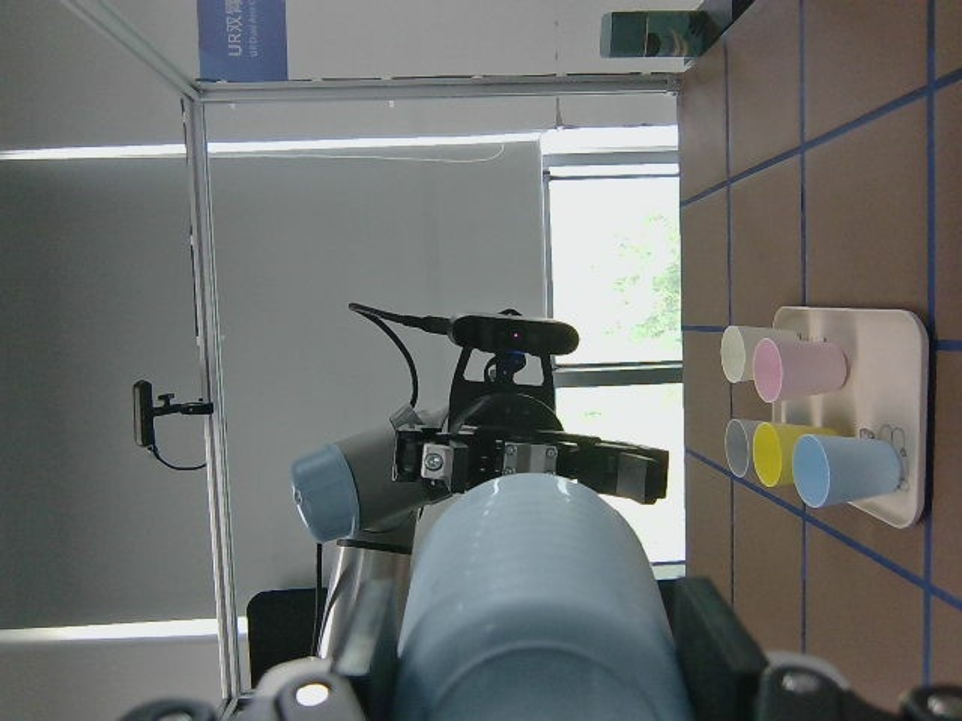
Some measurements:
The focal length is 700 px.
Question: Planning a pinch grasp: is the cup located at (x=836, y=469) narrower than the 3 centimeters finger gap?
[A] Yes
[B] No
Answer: [B] No

